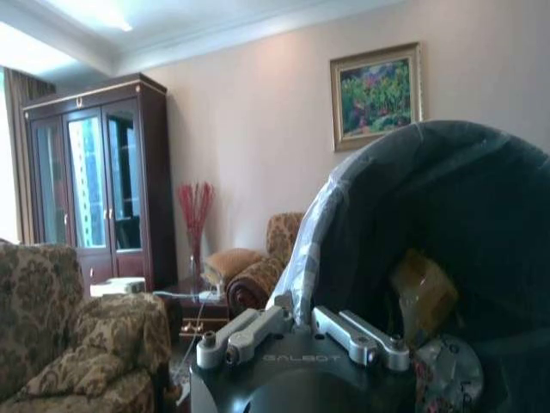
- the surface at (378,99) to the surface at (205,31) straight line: 6.1 feet.
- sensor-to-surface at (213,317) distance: 6.8 feet.
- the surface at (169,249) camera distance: 9.8 feet.
